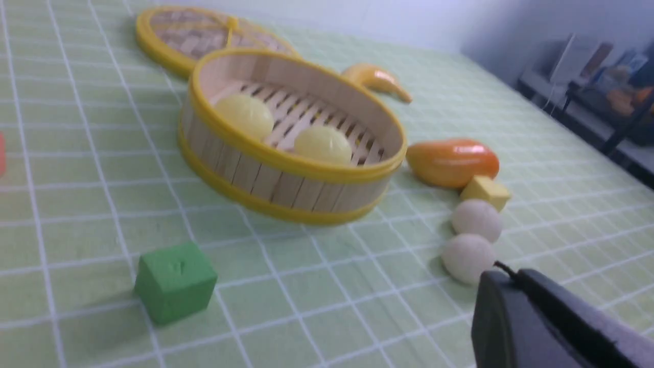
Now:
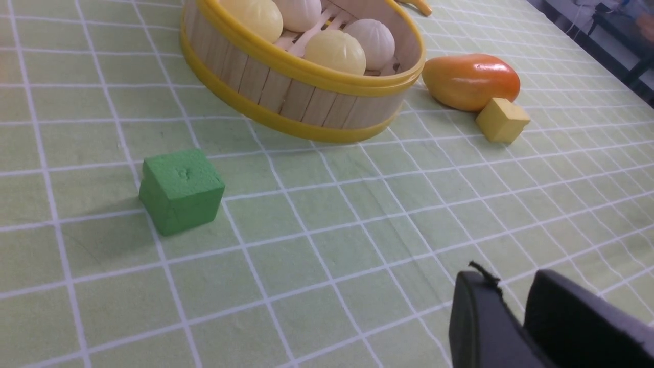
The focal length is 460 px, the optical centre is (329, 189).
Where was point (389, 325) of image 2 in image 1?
out of view
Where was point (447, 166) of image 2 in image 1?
[434, 242]
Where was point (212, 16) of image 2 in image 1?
[206, 116]
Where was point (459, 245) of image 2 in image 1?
[450, 319]
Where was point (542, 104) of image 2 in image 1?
[523, 177]
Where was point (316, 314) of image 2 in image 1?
out of view
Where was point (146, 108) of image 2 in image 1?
[144, 202]
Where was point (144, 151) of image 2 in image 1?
[140, 243]
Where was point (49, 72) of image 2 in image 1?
[53, 174]
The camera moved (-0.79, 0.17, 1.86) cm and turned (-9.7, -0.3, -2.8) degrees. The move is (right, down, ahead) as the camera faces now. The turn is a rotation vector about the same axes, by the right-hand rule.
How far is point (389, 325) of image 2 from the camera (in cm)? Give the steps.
In image 1: out of view, so can't triangulate
Estimated depth ≈ 30.4 cm
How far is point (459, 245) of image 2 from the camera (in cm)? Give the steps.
In image 1: (450, 319)
Lens distortion: small
With the camera's turn undone = (450, 319) rotated by (9.7, 0.3, 2.8) degrees = (444, 244)
Disparity in x = 444 - 459 = -15 px
Pixels from centre = 444 - 329 = 115 px
Depth = (focal length * move right - pixels from centre * move ahead) / disparity = (460 * (-0.79) - 115 * 1.86) / (-15) = (-363.4 - 213.9) / (-15) = -577.3 / (-15) = 38.5 cm
